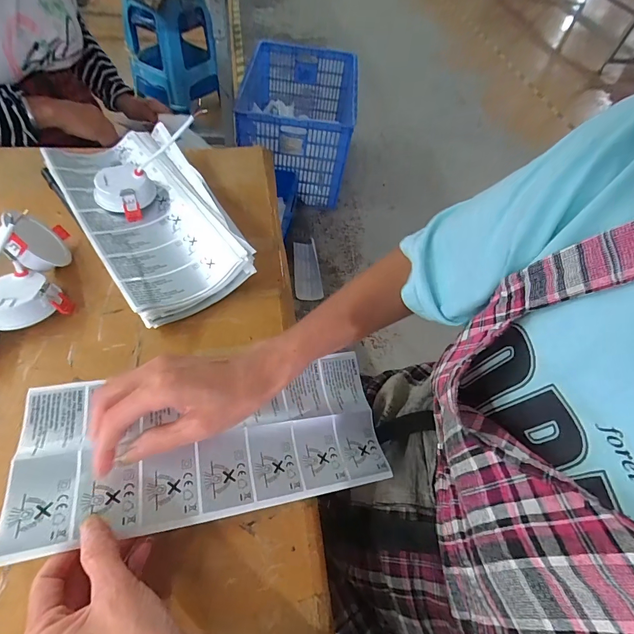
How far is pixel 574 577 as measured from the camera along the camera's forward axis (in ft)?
0.58

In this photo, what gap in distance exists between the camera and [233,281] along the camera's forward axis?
0.40 m

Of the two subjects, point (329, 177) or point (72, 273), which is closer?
point (72, 273)

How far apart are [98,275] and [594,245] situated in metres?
0.46

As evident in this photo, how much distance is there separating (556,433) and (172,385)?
0.770 feet

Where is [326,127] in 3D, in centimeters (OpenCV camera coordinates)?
(3.3, -72.6, 138.3)

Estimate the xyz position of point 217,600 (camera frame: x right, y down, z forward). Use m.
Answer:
(-0.072, 0.205, 0.260)

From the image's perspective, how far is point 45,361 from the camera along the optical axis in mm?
339

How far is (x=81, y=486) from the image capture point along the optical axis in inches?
10.00

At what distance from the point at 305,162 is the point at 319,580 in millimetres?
1555

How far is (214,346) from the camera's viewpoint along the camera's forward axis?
37.6cm

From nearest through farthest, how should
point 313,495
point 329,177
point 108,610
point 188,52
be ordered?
point 108,610
point 313,495
point 329,177
point 188,52

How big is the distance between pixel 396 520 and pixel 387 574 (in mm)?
43

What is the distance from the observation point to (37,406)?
281 millimetres

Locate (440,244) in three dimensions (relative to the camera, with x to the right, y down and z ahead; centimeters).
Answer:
(11.1, -6.7, 33.6)

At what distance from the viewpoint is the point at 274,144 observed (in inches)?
59.23

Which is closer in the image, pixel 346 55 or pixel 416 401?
pixel 416 401

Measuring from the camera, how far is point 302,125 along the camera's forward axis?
4.609 ft

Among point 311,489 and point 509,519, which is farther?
point 311,489

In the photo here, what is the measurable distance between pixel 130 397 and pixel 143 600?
11.4 cm

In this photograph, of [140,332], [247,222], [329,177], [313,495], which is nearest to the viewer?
[313,495]

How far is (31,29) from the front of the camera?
1.980 feet

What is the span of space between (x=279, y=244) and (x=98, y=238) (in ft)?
0.69
